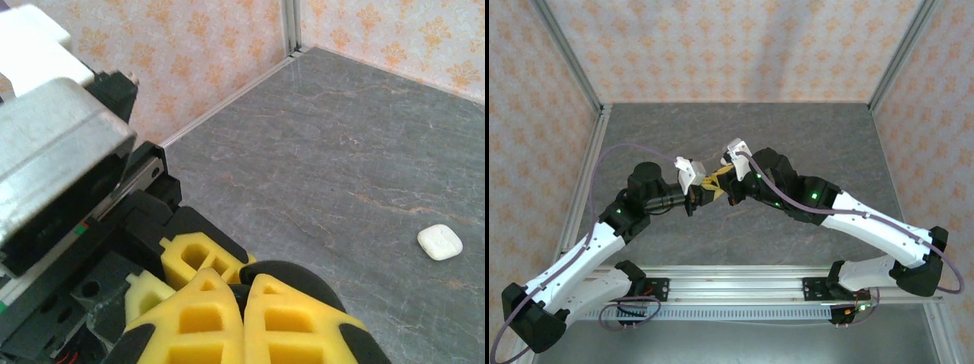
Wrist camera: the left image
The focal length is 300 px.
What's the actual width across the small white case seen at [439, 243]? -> ~46 millimeters
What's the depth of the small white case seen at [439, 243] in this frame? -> ~390 millimeters
